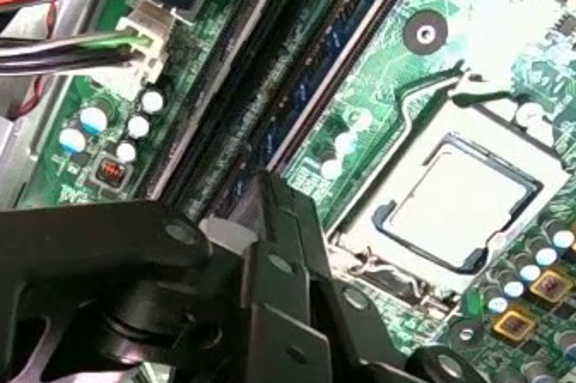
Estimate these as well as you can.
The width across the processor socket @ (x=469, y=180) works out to 6.4 centimetres.
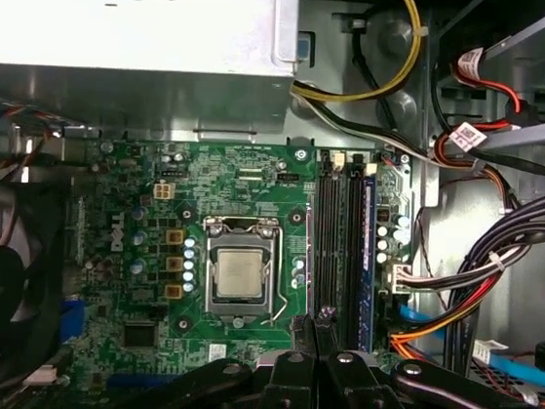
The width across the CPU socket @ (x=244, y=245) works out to 4.7 centimetres.
